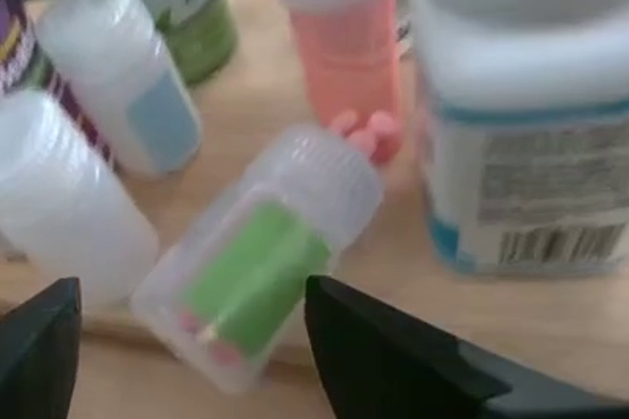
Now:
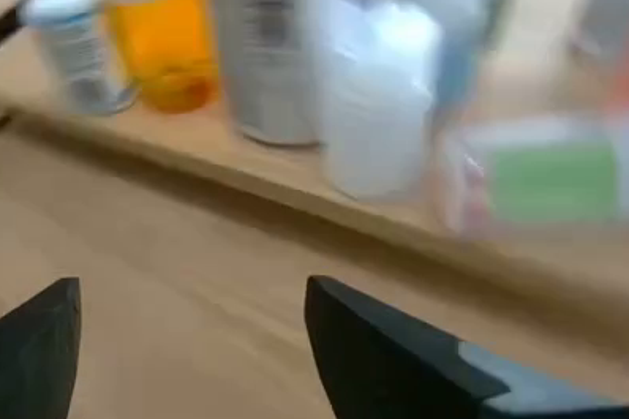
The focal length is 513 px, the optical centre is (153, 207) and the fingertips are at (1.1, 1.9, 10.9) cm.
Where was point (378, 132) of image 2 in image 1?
[82, 228]
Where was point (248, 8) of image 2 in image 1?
out of view
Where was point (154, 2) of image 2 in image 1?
out of view
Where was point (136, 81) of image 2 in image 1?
out of view
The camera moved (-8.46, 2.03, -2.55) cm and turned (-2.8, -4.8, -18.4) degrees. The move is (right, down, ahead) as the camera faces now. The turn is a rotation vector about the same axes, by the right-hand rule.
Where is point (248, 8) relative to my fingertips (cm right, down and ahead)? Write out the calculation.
In image 1: out of view, so can't triangulate
Estimated depth ≈ 16.8 cm
Right of the camera = (x − centre x) × depth ÷ focal length = (248 − 153) × 16.8 ÷ 513 = 3.1 cm
Down from the camera = (y − centre y) × depth ÷ focal length = (8 − 207) × 16.8 ÷ 513 = -6.5 cm
Offset = (right, down, depth) − fingertips = (3.1, -6.5, 16.8) − (1.1, 1.9, 10.9) = (2.0, -8.4, 5.9) cm
Between the fingers? no
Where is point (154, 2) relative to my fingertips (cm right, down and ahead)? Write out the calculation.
In image 1: out of view, so can't triangulate
Estimated depth ≈ 20.5 cm
Right of the camera = (x − centre x) × depth ÷ focal length = (154 − 153) × 20.5 ÷ 513 = 0.0 cm
Down from the camera = (y − centre y) × depth ÷ focal length = (2 − 207) × 20.5 ÷ 513 = -8.2 cm
Offset = (right, down, depth) − fingertips = (0.0, -8.2, 20.5) − (1.1, 1.9, 10.9) = (-1.1, -10.1, 9.6) cm
Between the fingers? no
